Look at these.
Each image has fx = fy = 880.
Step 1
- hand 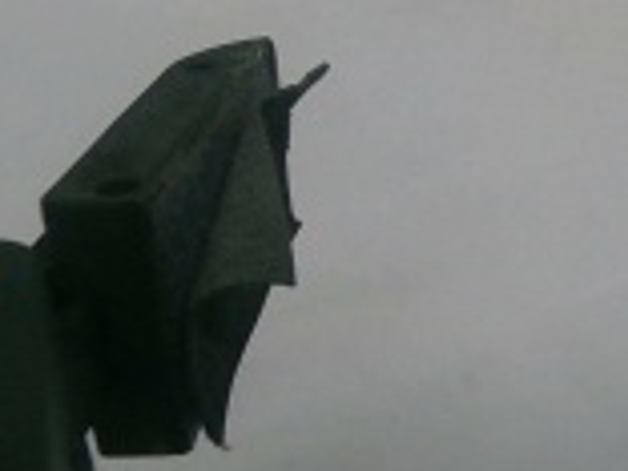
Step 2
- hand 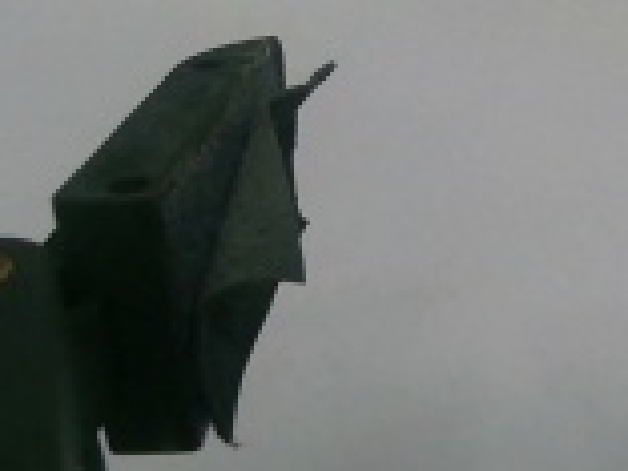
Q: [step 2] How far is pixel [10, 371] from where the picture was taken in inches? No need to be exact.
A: Its depth is about 3 inches.
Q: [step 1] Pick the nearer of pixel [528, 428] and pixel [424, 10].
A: The closer one is pixel [528, 428].
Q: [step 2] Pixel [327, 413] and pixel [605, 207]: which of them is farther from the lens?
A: Pixel [605, 207], I'd say.
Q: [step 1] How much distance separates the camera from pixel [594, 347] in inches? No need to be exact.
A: Pixel [594, 347] sits about 6 inches away.
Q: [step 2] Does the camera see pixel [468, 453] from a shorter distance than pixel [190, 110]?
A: No
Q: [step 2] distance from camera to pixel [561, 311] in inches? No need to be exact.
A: Looks like 7 inches.
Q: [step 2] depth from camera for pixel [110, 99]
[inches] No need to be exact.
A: 9 inches or so.
